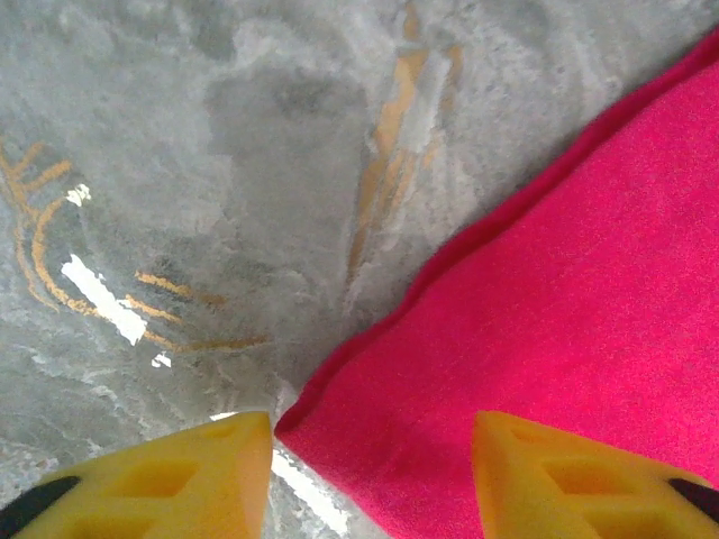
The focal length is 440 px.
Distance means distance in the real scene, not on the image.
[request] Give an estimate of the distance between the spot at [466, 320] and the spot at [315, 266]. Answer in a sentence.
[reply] The real-world distance between the spot at [466, 320] and the spot at [315, 266] is approximately 1.4 inches.
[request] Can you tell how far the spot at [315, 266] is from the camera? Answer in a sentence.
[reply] The spot at [315, 266] lies at roughly 3.7 inches from the camera.
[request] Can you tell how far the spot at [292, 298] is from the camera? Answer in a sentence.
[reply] The depth of the spot at [292, 298] is 3.7 inches.
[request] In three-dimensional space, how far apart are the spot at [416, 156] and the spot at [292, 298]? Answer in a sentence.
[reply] In the real scene, the spot at [416, 156] and the spot at [292, 298] are separated by 1.6 inches, point to point.
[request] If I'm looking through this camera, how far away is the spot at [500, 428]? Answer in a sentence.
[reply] In camera coordinates, the spot at [500, 428] has a depth of 3.1 inches.
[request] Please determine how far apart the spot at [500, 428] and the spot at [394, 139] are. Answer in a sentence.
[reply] The spot at [500, 428] and the spot at [394, 139] sit about 2.3 inches from each other.
